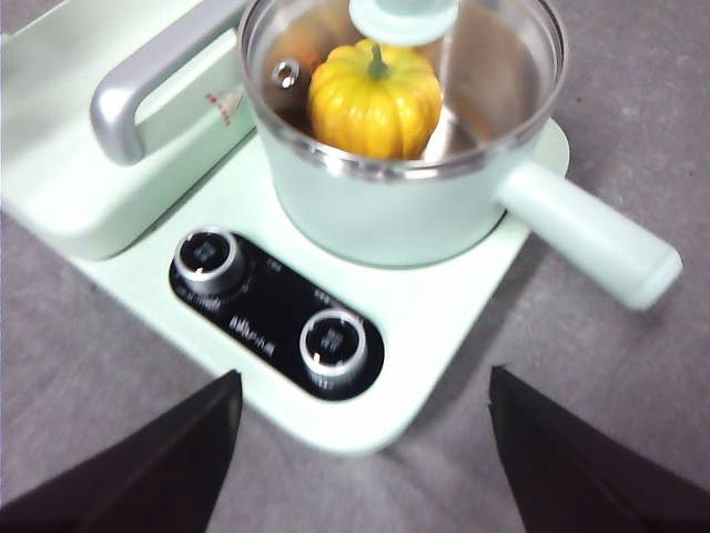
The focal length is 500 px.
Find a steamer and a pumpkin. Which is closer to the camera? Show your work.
Steamer: pixel (388, 212), depth ≈ 23.6 cm
Pumpkin: pixel (374, 99), depth ≈ 27.9 cm
Depths: 23.6 < 27.9
Answer: steamer
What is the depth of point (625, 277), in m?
0.215
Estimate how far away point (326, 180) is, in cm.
22.7
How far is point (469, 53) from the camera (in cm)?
28.8
